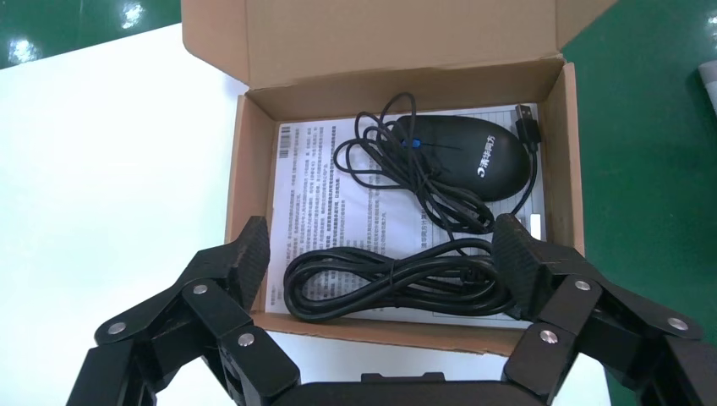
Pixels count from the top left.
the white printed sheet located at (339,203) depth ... 31.0 centimeters
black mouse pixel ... (460,156)
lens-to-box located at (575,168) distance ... 21.9 centimeters
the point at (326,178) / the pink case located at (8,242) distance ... Can't see any pink case
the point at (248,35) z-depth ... 28.6 centimeters
